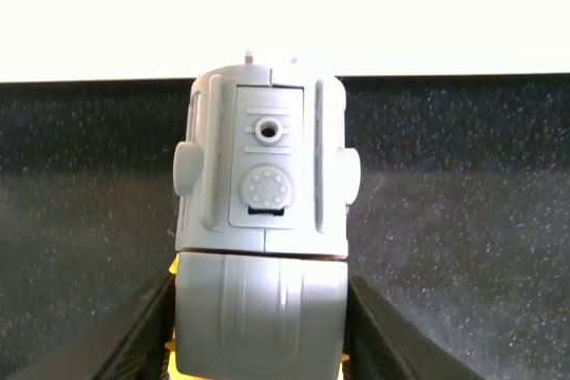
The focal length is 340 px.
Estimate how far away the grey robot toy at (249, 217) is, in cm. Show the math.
True span ≈ 4.2 cm
Edges: (178, 217), (345, 217)
Span in the image = 345 − 178 = 167 px
Distance = focal length × true span ÷ span in the image = 340 × 4.2 ÷ 167 = 8.6 cm
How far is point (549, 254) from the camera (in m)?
0.22
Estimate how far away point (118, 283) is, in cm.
22.3
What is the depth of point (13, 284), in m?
0.23
